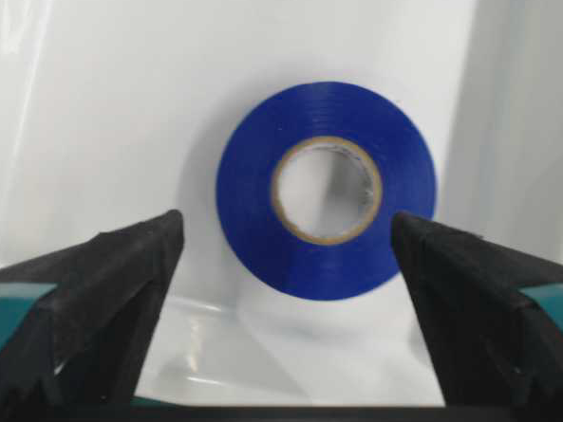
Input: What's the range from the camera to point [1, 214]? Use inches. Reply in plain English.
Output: The depth is 8.7 inches.
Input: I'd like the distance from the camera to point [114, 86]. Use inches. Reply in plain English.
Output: That's 8.7 inches.
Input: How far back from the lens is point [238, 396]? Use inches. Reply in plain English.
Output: Depth: 8.4 inches.
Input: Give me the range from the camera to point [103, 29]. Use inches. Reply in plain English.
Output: 8.8 inches, roughly.
